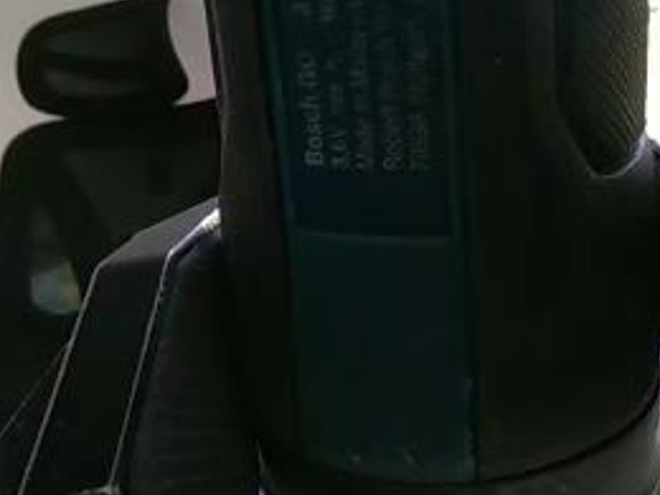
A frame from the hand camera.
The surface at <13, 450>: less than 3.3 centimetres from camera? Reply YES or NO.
NO
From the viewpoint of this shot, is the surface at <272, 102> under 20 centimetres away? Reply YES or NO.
YES
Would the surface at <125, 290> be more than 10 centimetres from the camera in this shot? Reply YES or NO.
NO
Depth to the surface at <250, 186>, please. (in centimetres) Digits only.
7.6
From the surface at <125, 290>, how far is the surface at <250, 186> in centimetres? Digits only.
1.3
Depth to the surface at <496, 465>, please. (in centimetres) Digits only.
8.1
